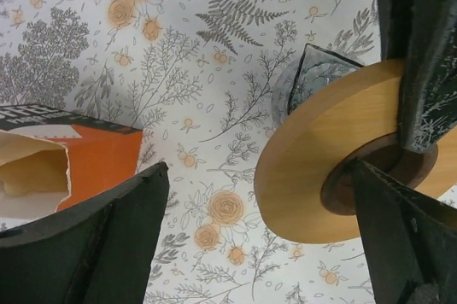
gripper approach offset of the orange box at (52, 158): 9.9 centimetres
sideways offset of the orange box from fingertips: left 19.7 centimetres
